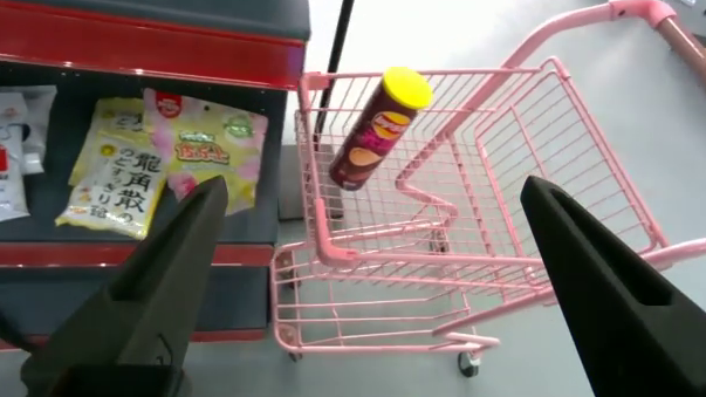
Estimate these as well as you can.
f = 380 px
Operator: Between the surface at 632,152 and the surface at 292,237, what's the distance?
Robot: Somewhere around 1.81 m.
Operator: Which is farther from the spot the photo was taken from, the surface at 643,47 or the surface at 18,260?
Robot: The surface at 643,47 is farther.
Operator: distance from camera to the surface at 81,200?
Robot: 0.58 m.
